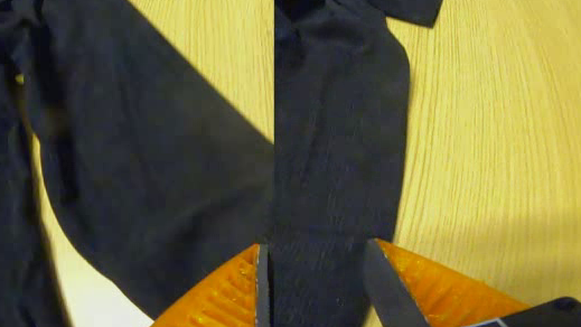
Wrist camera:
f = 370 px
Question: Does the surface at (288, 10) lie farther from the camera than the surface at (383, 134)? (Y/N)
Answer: Y

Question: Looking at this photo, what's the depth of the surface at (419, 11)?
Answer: 29.7 centimeters

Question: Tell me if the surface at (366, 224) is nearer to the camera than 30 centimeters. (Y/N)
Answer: Y

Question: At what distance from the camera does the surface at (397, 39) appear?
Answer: 27.0 centimeters

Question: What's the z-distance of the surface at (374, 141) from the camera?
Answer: 23.8 centimeters

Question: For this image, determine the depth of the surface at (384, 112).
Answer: 24.6 centimeters

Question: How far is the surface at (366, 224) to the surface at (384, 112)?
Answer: 8.8 centimeters

